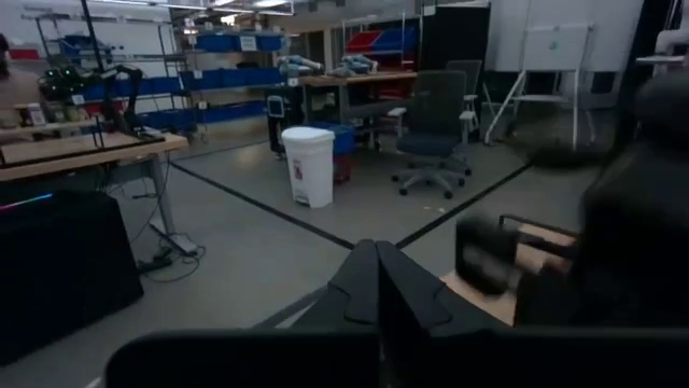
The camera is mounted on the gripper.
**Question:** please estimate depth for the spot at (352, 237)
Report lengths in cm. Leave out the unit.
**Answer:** 241.4

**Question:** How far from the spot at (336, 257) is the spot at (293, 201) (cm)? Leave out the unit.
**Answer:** 101.8

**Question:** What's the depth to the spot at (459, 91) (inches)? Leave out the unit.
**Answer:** 113.9

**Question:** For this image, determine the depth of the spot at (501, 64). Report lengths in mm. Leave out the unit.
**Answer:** 4311

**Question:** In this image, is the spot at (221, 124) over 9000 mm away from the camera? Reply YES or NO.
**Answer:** NO.

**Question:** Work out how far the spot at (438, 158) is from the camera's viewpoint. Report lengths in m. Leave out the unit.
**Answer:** 3.523

